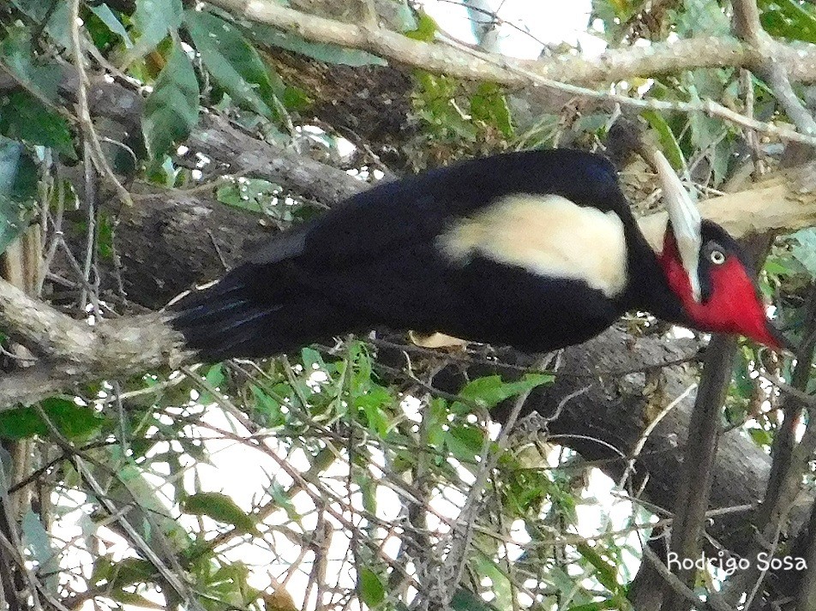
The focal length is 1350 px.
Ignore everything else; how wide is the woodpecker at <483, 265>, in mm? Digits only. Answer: 92
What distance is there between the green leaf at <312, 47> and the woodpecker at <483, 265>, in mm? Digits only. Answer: 146
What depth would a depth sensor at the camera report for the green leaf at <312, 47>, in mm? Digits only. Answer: 702
